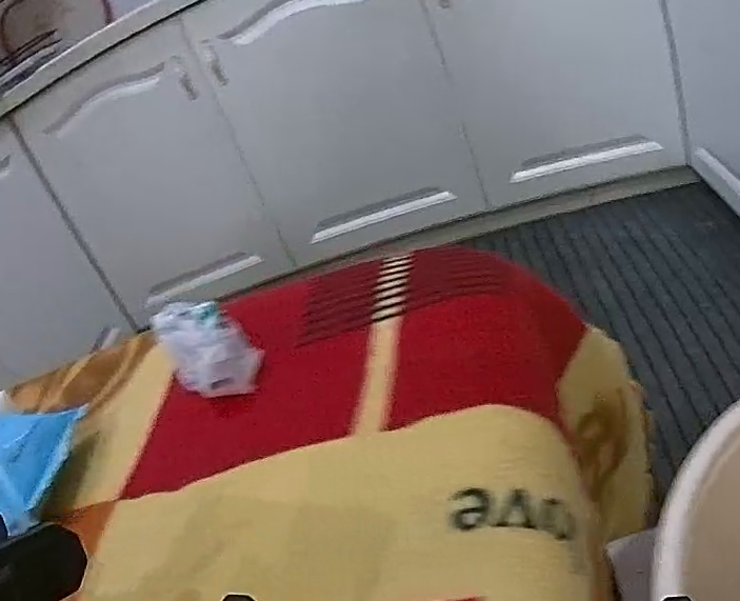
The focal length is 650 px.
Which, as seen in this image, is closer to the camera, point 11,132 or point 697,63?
point 697,63

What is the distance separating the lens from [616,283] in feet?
3.719

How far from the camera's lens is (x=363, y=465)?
24.1 cm

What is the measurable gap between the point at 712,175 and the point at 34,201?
1430 millimetres

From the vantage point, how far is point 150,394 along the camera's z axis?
355 millimetres

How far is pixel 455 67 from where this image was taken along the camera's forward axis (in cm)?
124.7

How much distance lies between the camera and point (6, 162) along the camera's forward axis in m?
1.254

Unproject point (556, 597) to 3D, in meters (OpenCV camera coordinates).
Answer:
(0.056, 0.089, 0.176)

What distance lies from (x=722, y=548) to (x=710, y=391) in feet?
2.124

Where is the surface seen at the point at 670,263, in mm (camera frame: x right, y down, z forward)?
(554, -87, 1129)

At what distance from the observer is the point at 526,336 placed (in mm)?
288

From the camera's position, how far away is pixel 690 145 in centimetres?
127.8

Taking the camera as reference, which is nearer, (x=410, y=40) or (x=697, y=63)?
(x=697, y=63)

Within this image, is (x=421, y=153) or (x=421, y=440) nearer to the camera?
(x=421, y=440)

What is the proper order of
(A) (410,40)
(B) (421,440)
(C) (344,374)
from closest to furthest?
(B) (421,440)
(C) (344,374)
(A) (410,40)

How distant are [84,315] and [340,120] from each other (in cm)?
71.3

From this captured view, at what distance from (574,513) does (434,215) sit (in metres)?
1.244

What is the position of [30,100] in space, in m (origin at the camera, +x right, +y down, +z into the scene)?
(-0.756, -0.480, 1.267)

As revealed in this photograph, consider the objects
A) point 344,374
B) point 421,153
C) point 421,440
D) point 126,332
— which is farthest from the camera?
point 126,332

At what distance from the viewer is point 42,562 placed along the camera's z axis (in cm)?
13.7

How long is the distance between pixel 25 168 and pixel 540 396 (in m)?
1.402

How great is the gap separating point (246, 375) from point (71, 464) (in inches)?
4.72

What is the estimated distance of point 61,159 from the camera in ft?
4.415
